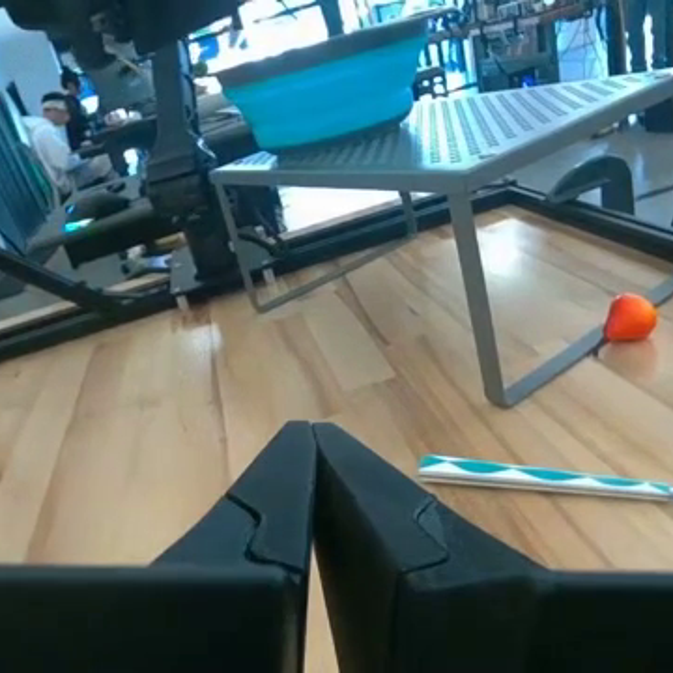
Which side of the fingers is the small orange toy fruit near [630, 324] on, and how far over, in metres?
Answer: The arm's lateral step to align the jaws with the small orange toy fruit near [630, 324] is 0.236 m right.
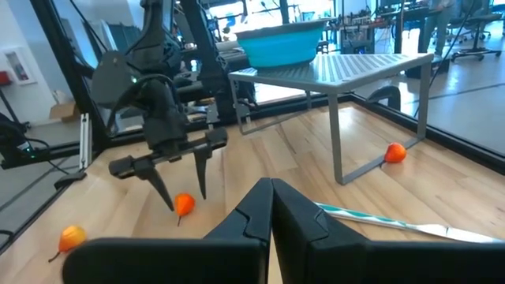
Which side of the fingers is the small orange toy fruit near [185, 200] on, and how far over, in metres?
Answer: The arm's lateral step to align the jaws with the small orange toy fruit near [185, 200] is 0.108 m left.
